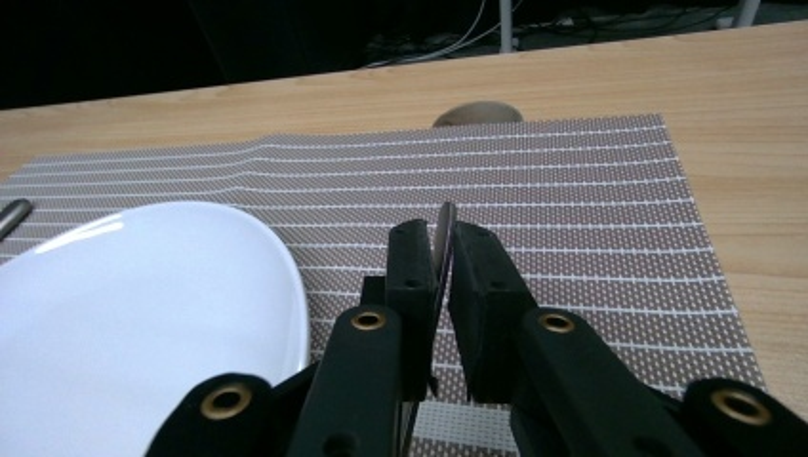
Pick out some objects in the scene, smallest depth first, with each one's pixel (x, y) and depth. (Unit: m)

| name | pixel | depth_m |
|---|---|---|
| gray striped placemat | [601, 221] | 0.165 |
| white plate | [105, 324] | 0.179 |

